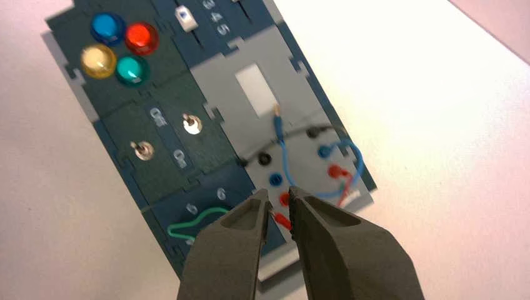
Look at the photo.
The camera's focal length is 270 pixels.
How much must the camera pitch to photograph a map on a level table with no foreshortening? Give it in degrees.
4

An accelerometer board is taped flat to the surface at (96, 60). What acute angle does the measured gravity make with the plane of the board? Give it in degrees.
86

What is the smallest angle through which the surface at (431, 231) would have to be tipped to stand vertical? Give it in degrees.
90

